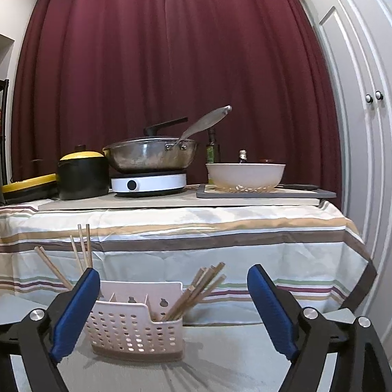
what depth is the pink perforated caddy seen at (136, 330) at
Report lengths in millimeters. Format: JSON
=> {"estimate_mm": 283}
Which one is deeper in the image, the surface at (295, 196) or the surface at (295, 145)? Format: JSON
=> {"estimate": "surface at (295, 145)"}
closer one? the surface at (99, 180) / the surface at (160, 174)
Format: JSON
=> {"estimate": "surface at (160, 174)"}
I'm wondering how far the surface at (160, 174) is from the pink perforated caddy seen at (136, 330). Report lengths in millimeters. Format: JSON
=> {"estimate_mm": 427}
